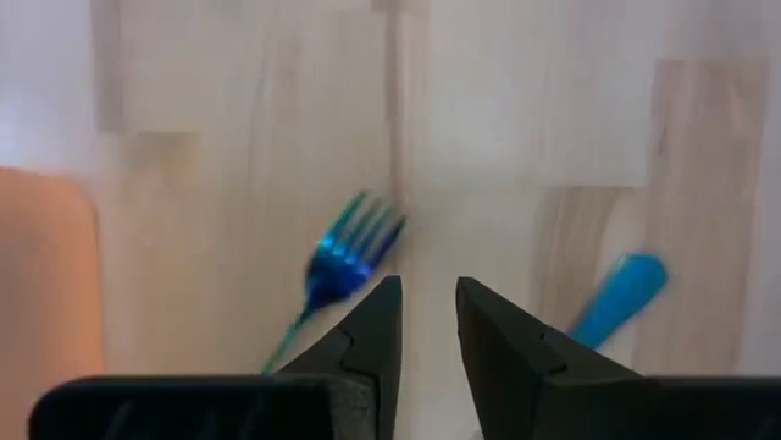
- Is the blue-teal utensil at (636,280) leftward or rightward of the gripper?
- right
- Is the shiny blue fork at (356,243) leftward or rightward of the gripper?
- left
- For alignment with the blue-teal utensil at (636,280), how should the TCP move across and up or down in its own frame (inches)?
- 3.5 in right, then 0.8 in down
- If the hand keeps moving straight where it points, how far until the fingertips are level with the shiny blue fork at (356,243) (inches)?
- 2.0 in
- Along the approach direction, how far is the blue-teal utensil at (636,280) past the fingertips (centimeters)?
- 4.5 cm
